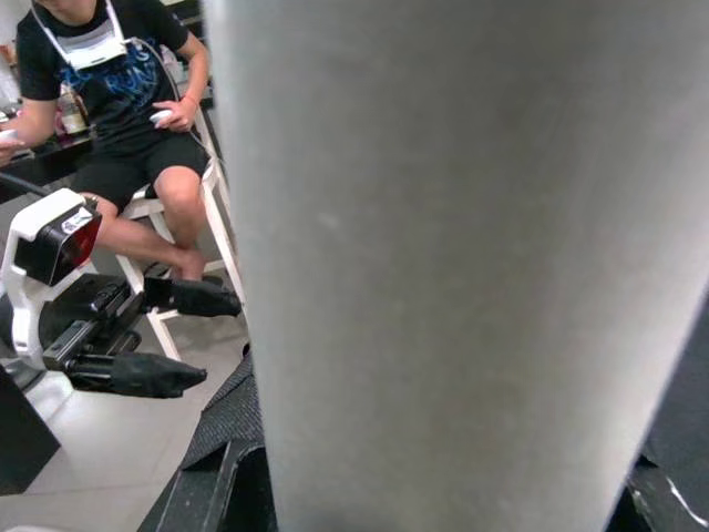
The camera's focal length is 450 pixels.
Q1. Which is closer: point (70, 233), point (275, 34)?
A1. point (275, 34)

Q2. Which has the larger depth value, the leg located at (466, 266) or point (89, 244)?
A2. point (89, 244)

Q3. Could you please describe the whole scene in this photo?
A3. A large, smooth grey surface fills most of the view, very close to the camera. On the left, a person in a black T-shirt and black shorts sits on a white seat with something hanging from a strap around their neck. A white and black robot arm with a two-fingered gripper is in front of them, above a pale floor.

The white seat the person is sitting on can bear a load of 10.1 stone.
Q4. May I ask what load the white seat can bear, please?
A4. The white seat can bear a load of 10.1 stone.

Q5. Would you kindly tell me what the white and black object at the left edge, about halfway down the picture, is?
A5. It is a robot arm with a black two-fingered gripper.

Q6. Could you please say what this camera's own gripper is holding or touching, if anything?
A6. A large, smooth grey object is right in front of the camera by the gripper, but whether it is being held or touched can't be clearly seen.

